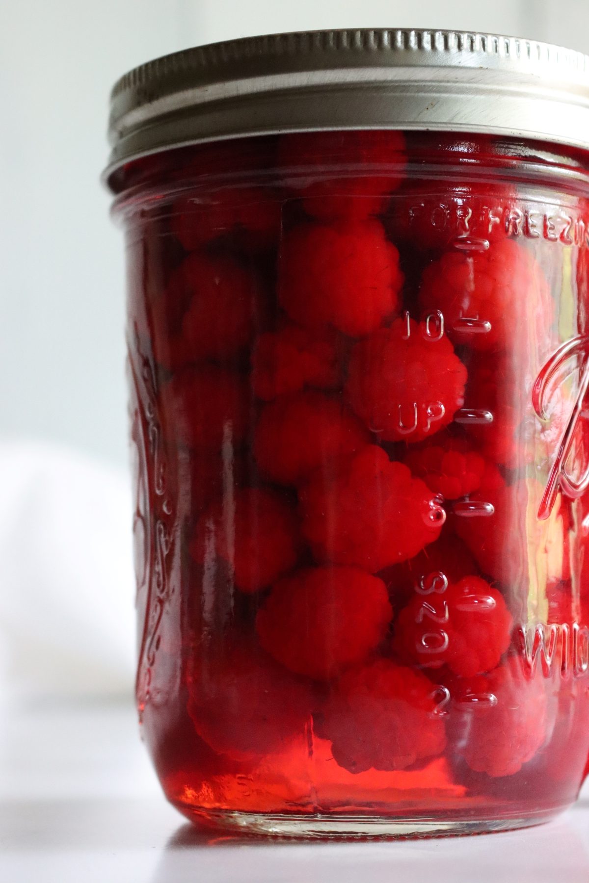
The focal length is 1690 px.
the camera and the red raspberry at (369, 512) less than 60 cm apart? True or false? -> True.
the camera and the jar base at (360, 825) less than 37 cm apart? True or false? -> True.
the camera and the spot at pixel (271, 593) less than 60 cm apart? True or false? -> True.
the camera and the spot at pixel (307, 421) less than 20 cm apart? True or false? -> False.
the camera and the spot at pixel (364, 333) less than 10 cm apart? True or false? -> False.
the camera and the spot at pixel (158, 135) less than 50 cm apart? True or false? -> True.
